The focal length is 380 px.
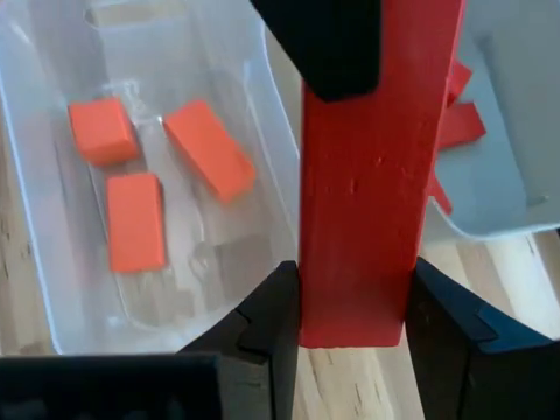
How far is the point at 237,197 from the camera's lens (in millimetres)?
277

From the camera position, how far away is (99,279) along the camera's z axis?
0.25 meters

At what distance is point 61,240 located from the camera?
0.26 meters

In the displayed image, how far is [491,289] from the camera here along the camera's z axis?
28.9 cm

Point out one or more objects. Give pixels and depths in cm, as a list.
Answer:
- red block (365,198): 8.3 cm

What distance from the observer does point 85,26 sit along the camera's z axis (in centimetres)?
29.1

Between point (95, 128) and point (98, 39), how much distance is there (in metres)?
0.10

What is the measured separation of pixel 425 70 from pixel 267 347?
5.8cm

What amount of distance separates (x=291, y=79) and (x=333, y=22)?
0.25m

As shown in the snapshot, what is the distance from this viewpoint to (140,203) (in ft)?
0.81

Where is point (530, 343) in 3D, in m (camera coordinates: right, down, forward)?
(0.040, 0.021, 0.057)

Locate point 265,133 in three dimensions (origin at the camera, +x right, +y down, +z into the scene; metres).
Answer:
(-0.011, -0.058, 0.292)

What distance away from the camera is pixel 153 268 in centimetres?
24.1

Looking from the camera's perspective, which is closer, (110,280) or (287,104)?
(110,280)

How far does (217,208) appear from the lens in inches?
10.78

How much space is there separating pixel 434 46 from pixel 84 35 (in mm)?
296

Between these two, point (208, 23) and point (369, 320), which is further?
point (208, 23)

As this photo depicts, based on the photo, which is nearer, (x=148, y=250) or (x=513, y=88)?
(x=148, y=250)
